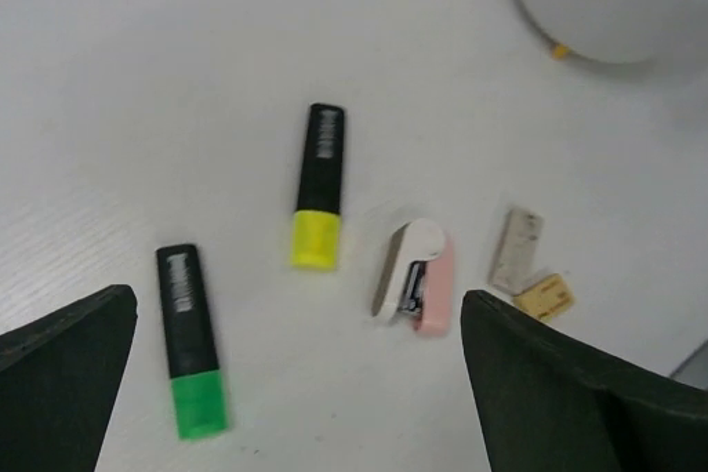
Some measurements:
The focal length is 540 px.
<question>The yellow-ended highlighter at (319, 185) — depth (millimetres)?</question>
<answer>322 millimetres.</answer>
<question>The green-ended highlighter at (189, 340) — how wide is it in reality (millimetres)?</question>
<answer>About 26 millimetres across.</answer>
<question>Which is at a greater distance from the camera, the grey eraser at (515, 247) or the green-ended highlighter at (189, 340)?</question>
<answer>My answer is the grey eraser.</answer>
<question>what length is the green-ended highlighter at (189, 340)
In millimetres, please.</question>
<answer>Around 104 millimetres, longest side.</answer>
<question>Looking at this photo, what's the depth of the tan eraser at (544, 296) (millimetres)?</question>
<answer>Somewhere near 333 millimetres.</answer>
